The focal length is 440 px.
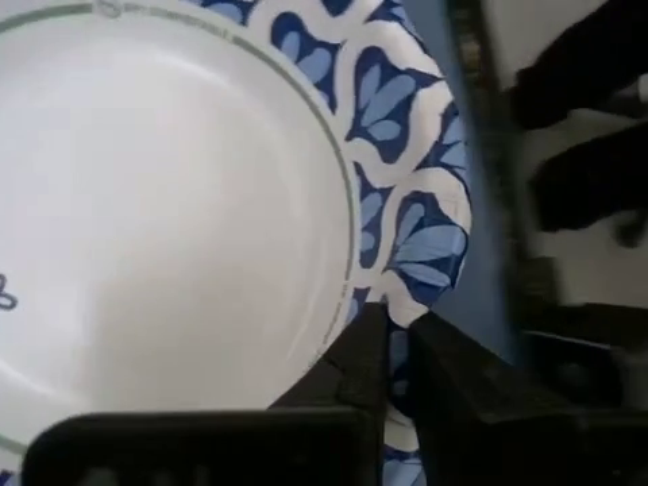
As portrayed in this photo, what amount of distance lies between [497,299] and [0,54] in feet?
0.568

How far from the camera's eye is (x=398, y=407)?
9.2cm

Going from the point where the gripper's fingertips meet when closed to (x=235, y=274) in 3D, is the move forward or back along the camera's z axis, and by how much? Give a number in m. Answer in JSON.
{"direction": "forward", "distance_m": 0.031}

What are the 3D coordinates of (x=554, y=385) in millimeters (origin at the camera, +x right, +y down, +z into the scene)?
(71, 44, 129)

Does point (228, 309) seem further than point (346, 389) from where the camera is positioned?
Yes

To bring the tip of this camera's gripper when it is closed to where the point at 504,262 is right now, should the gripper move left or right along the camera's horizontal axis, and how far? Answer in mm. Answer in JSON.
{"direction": "right", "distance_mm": 46}

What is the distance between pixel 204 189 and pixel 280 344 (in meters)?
0.054

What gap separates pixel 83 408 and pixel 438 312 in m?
0.113

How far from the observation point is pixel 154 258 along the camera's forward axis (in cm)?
13.8

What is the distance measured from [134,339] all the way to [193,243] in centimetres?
3.4

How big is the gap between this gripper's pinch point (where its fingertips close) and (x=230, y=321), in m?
0.055

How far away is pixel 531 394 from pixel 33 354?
13.7cm

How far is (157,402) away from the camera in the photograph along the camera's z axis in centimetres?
13.3

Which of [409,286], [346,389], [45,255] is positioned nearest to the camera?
[346,389]

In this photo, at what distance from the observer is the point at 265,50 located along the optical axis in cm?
13.8

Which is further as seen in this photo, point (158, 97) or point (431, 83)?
point (158, 97)

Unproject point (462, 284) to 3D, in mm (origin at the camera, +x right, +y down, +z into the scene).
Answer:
(48, 14, 148)

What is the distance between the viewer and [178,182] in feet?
0.461

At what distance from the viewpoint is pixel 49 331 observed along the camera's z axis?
5.27 inches

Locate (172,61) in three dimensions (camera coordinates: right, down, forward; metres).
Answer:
(-0.048, -0.058, 0.142)

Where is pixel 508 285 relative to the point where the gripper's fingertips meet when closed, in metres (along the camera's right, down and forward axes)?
(0.047, -0.005, 0.041)

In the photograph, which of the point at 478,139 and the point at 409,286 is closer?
the point at 409,286

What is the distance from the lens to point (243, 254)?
140mm

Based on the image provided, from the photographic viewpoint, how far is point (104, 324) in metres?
0.135

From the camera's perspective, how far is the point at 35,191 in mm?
136

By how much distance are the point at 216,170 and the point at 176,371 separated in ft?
0.208

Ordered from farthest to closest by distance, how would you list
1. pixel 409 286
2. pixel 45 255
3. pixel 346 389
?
pixel 45 255, pixel 409 286, pixel 346 389
